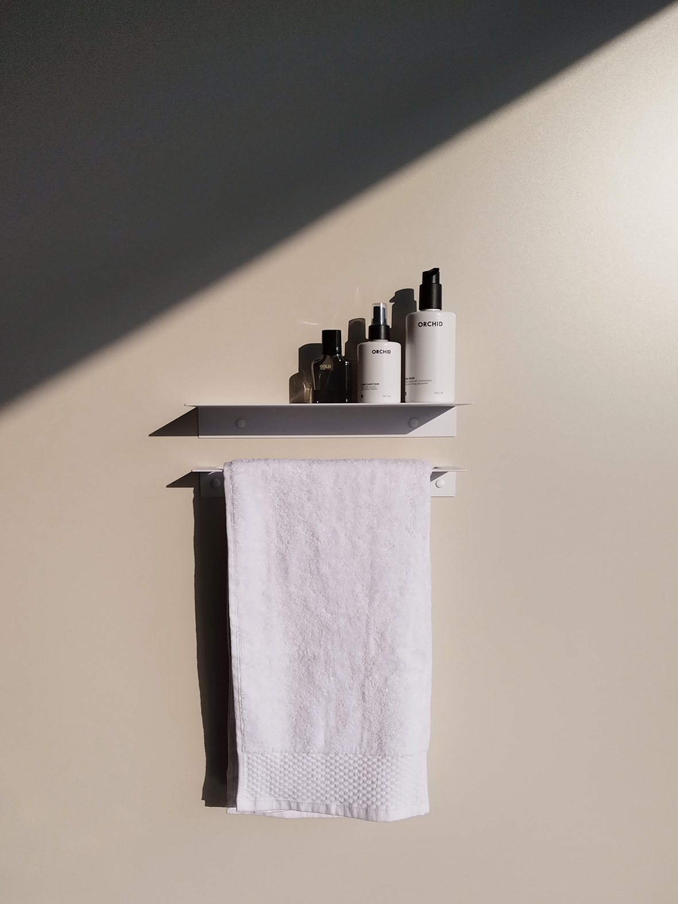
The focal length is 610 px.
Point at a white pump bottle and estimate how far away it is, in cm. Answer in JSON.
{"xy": [430, 346], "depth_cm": 86.9}
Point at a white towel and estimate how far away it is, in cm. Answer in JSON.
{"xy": [330, 636], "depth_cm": 89.8}
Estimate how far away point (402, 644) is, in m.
0.885
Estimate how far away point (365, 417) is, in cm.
93.8
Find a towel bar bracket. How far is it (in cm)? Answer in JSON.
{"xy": [437, 482], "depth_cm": 94.3}
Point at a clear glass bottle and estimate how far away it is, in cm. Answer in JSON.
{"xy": [331, 371], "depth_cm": 88.8}
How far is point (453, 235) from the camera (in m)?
0.924
